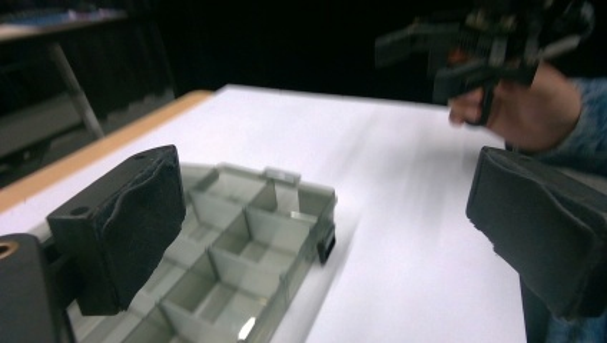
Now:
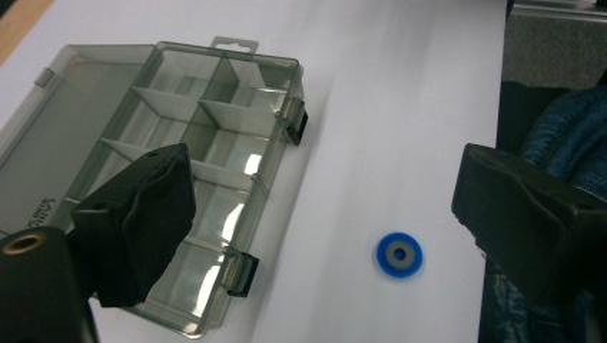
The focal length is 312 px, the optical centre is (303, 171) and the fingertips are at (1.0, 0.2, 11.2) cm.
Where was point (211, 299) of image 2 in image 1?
out of view
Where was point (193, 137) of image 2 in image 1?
[224, 245]
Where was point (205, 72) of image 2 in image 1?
[250, 194]
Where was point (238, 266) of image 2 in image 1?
out of view
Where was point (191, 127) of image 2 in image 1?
[223, 237]
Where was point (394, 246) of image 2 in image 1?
out of view
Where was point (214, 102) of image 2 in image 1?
[257, 210]
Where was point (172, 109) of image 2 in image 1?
[215, 215]
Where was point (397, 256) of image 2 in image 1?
out of view
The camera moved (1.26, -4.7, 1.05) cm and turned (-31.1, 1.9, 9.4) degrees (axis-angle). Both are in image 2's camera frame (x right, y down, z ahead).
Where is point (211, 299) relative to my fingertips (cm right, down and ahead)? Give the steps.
Match in image 1: out of view, so can't triangulate
Estimated depth ≈ 17.8 cm
Right of the camera = (x − centre x) × depth ÷ focal length = (211 − 303) × 17.8 ÷ 312 = -5.2 cm
Down from the camera = (y − centre y) × depth ÷ focal length = (299 − 171) × 17.8 ÷ 312 = 7.3 cm
Offset = (right, down, depth) − fingertips = (-5.2, 7.3, 17.8) − (1.0, 0.2, 11.2) = (-6.2, 7.1, 6.6) cm
Between the fingers? no
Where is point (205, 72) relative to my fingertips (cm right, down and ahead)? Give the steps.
Match in image 1: (250, 194)
Lens distortion: small
With the camera's turn undone = (250, 194) rotated by (31.1, -1.9, -9.4) degrees = (222, 24)
Shift in y = 24 − 72 = -48 px
Pixels from centre = 24 − 171 = -147 px
Depth = (focal length × move down − pixels from centre × move ahead) ÷ shift = (312 × (-4.7) − (-147) × 1.05) ÷ (-48) = (-1466.4 − (-154.35)) ÷ (-48) = -1312.05 ÷ (-48) = 27.3 cm
Right of the camera ≈ -8.6 cm
Down from the camera ≈ -8.8 cm
Offset = (right, down, depth) − fingertips = (-8.6, -8.8, 27.3) − (1.0, 0.2, 11.2) = (-9.6, -9.0, 16.1) cm
Between the fingers? no
